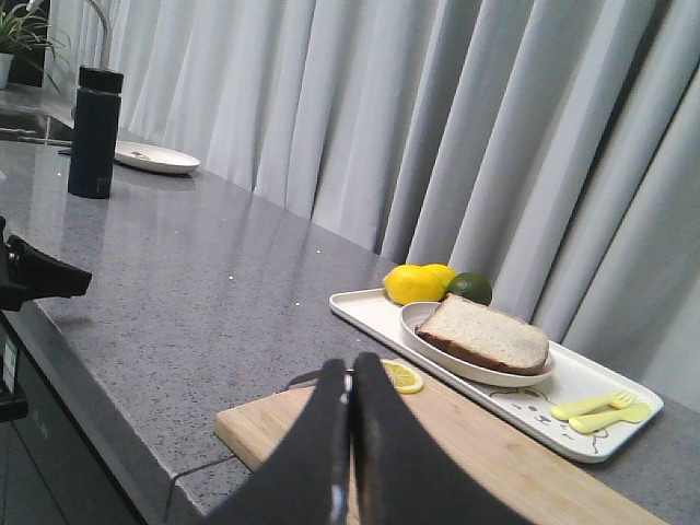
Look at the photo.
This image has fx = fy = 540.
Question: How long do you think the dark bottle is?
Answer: 21.7 centimetres.

